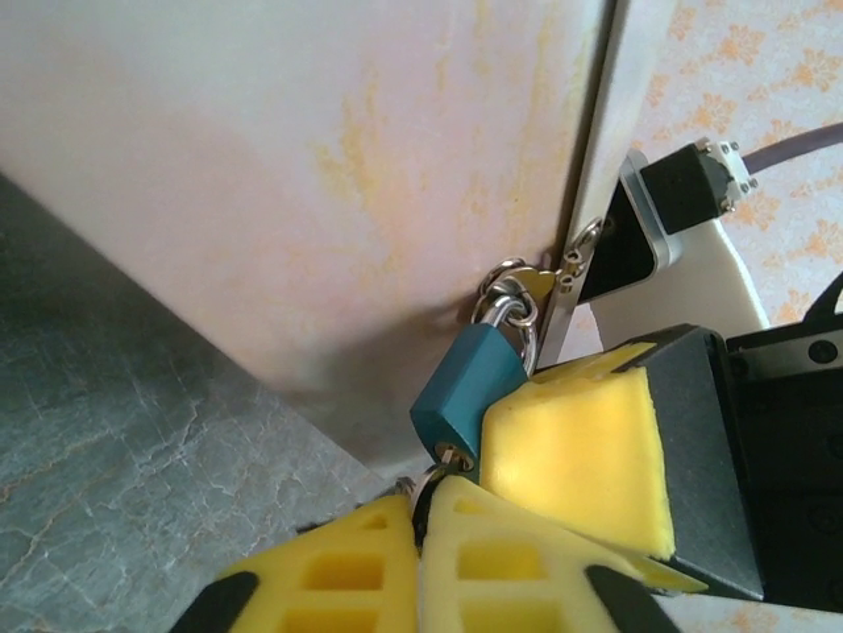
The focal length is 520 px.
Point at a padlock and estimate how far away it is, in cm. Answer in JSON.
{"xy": [481, 369], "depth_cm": 9.7}
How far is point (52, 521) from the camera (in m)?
0.150
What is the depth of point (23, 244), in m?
0.170
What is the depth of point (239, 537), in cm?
21.4
